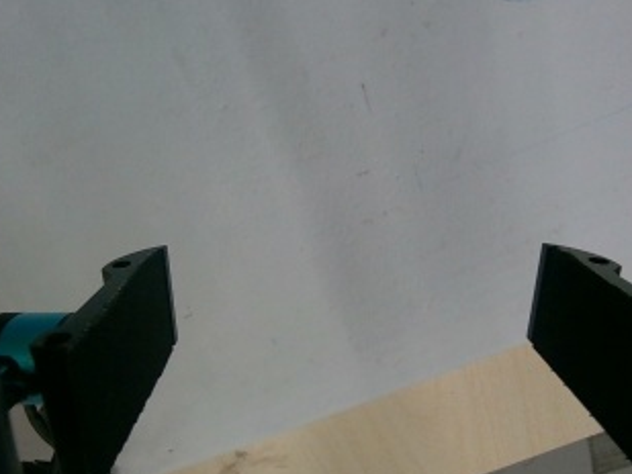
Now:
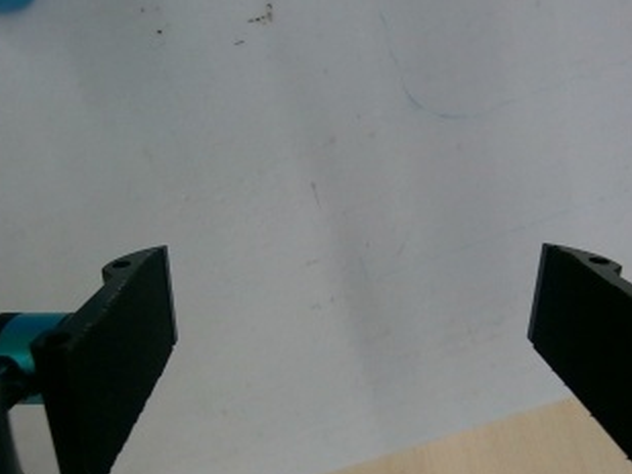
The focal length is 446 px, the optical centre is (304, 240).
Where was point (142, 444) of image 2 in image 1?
[189, 378]
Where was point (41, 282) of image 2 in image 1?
[71, 212]
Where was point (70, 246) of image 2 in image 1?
[99, 169]
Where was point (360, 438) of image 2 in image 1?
[415, 358]
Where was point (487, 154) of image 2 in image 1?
[553, 41]
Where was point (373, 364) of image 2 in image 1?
[428, 281]
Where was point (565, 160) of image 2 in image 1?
out of view
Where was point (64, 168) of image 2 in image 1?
[85, 79]
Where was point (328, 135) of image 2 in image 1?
[379, 27]
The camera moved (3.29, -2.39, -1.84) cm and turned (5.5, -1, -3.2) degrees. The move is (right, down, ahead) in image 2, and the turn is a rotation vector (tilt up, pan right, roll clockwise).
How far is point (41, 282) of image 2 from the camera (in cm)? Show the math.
Same point in image 1: (71, 212)
Lens distortion: small
Without the rotation = (71, 212) rotated by (-5.5, 1, 3.2) degrees = (82, 242)
Disparity in x = 82 - 41 = 41 px
Pixels from centre = 82 - 304 = -222 px
Depth = (focal length * move right - pixels from centre * move ahead) / disparity = (446 * 3.29 - (-222) * (-1.84)) / 41 = (1467.34 - 408.48) / 41 = 1058.86 / 41 = 25.8 cm
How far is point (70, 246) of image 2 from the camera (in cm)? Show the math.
Same point in image 1: (99, 169)
Lens distortion: small
Without the rotation = (99, 169) rotated by (-5.5, 1, 3.2) degrees = (114, 202)
Disparity in x = 114 - 70 = 44 px
Pixels from centre = 114 - 304 = -190 px
Depth = (focal length * move right - pixels from centre * move ahead) / disparity = (446 * 3.29 - (-190) * (-1.84)) / 44 = (1467.34 - 349.6) / 44 = 1117.74 / 44 = 25.4 cm
